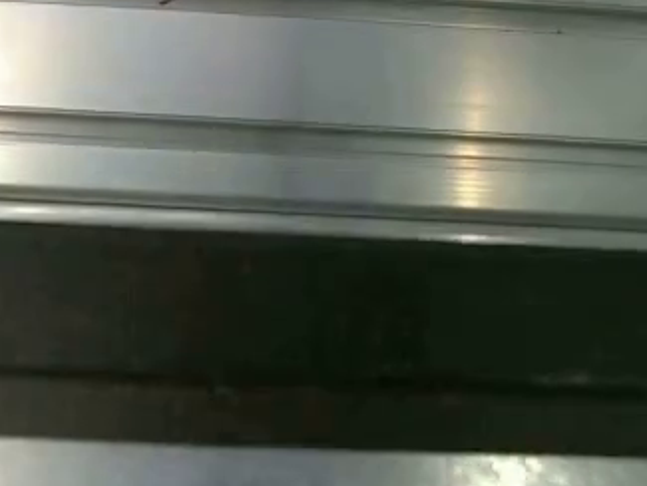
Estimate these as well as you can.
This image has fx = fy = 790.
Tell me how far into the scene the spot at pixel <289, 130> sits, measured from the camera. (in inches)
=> Roughly 8.9 in.
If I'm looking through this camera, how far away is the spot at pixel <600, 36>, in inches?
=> 9.5 in or so.
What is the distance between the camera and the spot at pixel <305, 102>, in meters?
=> It's roughly 0.225 m from the lens.
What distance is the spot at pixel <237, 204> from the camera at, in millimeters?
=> I'd say 220 mm.
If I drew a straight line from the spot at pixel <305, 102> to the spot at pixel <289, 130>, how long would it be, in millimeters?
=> Close to 9 mm.
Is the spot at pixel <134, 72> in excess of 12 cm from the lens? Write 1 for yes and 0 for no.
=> 1
